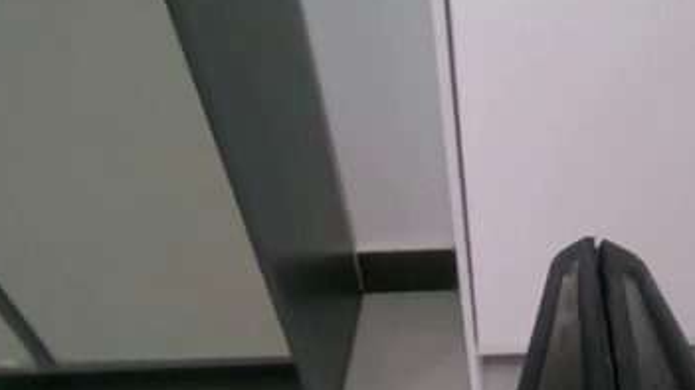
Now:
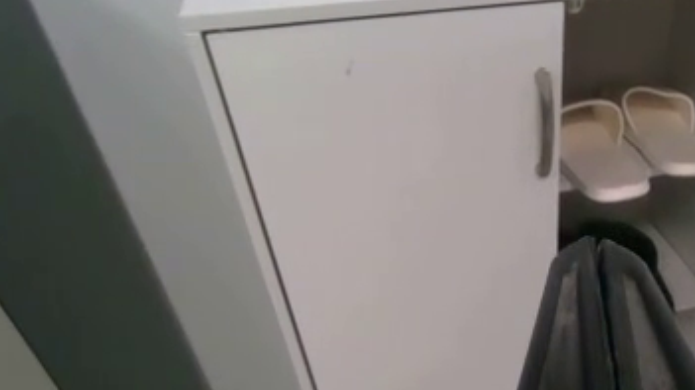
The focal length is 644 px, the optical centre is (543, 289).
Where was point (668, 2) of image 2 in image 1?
out of view
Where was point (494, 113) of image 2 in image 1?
out of view
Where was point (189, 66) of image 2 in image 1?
out of view
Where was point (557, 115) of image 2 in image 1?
out of view
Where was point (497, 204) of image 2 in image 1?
out of view
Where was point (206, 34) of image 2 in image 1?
out of view
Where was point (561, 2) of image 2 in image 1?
out of view
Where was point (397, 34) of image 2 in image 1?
out of view
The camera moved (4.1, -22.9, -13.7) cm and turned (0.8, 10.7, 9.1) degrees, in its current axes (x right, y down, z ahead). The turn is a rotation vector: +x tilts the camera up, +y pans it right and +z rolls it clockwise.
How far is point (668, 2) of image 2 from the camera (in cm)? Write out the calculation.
Match in image 1: out of view, so can't triangulate
Depth ≈ 84.3 cm
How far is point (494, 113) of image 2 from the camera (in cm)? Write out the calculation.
Match in image 1: out of view, so can't triangulate
Depth ≈ 58.3 cm
